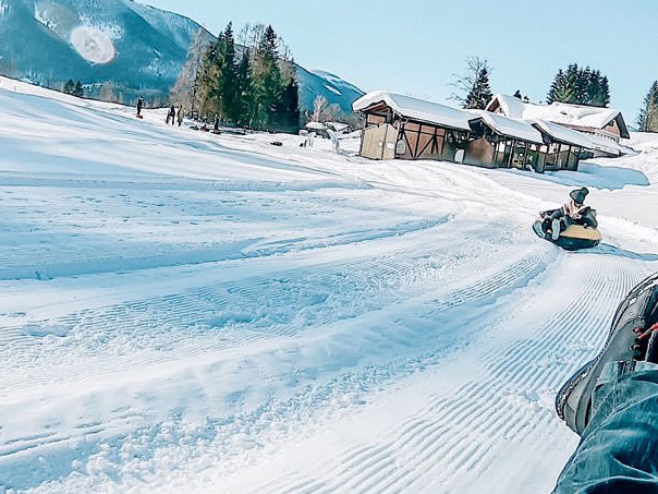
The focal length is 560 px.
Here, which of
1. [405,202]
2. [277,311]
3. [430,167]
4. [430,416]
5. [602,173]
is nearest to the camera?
[430,416]

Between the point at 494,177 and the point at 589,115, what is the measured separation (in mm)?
34715

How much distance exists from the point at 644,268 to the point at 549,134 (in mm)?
29308

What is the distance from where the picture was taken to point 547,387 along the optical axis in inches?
121

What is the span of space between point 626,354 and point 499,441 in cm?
74

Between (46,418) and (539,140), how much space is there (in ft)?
114

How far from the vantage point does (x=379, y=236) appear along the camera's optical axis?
7.17 meters

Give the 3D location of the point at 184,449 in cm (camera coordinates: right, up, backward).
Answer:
(-54, -77, -219)

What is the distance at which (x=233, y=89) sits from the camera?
151 feet

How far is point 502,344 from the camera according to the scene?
3.74m

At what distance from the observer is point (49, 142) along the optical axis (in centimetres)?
1130

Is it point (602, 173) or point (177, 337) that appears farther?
point (602, 173)

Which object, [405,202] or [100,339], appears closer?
[100,339]

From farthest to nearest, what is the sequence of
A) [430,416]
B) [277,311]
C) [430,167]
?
[430,167], [277,311], [430,416]

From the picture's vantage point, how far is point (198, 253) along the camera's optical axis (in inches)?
202

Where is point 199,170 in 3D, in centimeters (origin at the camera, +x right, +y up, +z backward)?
(-254, 153, -1122)

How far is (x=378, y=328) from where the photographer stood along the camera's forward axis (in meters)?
3.75

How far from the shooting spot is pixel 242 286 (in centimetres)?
428

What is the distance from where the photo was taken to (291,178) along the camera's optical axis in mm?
12709

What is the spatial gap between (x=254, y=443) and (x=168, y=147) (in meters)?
13.3

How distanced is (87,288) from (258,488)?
234 centimetres

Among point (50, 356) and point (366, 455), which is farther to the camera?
point (50, 356)

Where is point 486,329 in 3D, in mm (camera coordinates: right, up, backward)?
(1155, -602, -4004)
